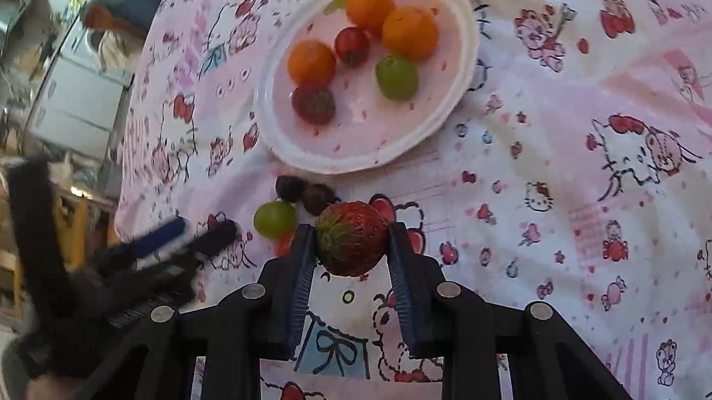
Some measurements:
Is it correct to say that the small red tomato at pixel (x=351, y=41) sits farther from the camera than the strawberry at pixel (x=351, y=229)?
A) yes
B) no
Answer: A
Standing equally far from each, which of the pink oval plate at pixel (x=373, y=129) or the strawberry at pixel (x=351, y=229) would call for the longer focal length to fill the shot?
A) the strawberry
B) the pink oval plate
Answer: A
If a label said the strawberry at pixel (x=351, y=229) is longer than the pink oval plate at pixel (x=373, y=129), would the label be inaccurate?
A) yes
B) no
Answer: A
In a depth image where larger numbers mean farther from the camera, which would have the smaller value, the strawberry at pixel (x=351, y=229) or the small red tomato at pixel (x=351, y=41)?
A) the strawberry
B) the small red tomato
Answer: A
